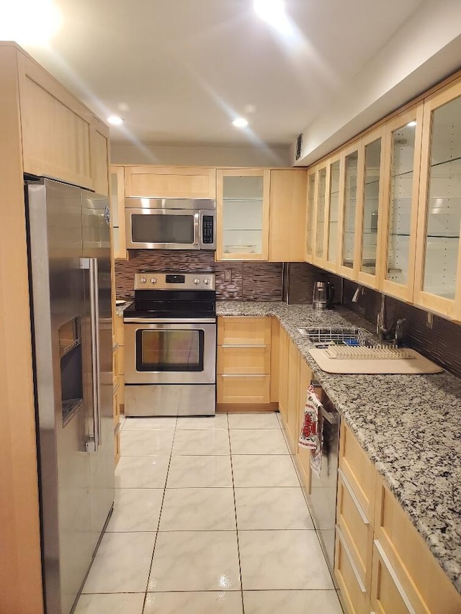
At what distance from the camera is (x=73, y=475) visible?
1.89 meters

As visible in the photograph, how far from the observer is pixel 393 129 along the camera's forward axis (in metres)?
2.18

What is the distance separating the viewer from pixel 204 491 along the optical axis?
9.38ft

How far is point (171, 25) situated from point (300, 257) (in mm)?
2641

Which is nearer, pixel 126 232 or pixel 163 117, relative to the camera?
pixel 163 117

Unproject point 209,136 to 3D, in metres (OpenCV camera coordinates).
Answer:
(-0.17, -1.41, 3.91)

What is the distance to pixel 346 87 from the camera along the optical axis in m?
2.50

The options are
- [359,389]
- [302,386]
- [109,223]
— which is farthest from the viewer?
[302,386]

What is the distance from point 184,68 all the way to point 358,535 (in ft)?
7.17

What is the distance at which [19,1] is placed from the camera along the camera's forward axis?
5.44ft

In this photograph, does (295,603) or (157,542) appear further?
(157,542)

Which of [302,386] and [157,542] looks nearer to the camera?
[157,542]

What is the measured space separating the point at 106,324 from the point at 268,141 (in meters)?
2.59

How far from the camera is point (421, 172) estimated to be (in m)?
1.87

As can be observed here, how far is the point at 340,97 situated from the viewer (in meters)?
2.63

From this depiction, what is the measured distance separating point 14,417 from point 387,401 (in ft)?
4.66

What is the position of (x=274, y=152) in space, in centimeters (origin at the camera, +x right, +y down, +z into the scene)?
(42, -145, 443)

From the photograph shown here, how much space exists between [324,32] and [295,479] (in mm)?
2462

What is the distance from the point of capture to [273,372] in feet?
13.3

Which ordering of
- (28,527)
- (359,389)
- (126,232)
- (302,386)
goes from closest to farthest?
(28,527), (359,389), (302,386), (126,232)

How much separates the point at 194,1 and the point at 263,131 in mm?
2157

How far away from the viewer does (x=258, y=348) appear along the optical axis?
400cm

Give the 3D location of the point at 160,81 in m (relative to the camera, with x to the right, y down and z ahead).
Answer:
(-0.37, -1.19, 2.49)
